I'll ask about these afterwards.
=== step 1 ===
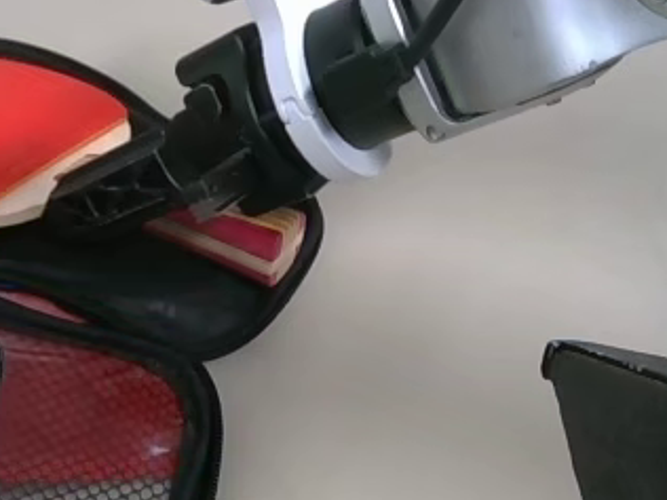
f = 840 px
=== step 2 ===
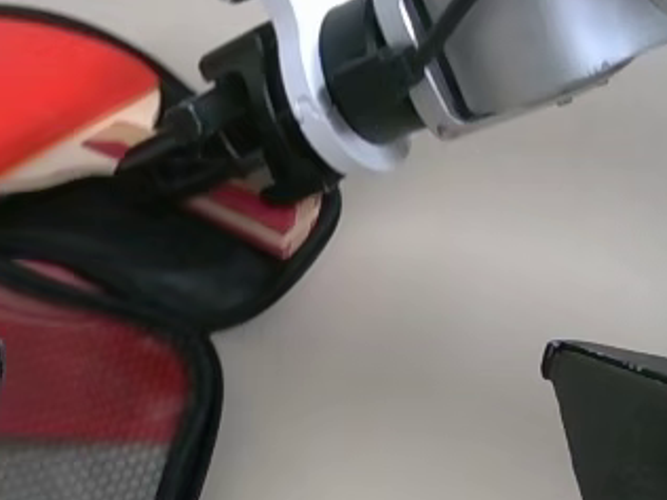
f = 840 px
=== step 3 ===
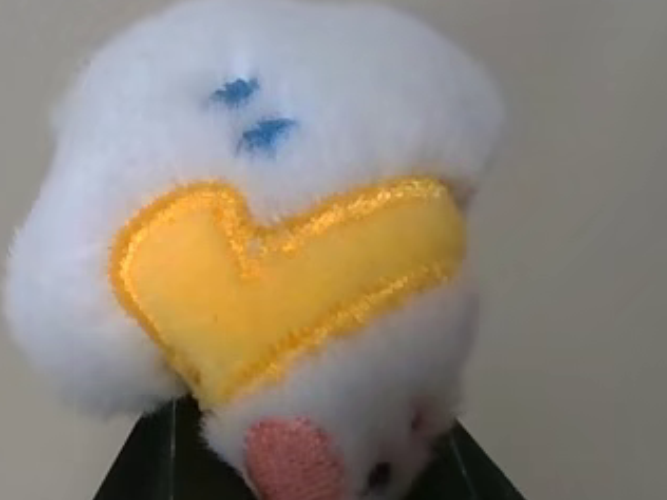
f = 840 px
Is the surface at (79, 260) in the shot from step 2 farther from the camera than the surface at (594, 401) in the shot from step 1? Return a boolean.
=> true
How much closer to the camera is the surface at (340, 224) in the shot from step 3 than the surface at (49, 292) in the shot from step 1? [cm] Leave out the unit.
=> 21.7
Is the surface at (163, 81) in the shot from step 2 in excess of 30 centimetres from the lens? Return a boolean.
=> true
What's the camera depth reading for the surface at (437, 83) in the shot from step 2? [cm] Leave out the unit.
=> 25.0
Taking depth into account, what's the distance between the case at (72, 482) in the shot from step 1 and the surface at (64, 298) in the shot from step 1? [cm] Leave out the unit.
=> 7.0
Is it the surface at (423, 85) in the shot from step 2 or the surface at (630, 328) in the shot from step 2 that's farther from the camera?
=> surface at (630, 328) in the shot from step 2
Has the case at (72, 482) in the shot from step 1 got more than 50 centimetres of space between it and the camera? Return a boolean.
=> false
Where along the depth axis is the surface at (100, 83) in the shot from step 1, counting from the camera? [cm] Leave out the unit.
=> 39.4
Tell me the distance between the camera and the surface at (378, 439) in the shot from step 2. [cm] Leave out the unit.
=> 27.9
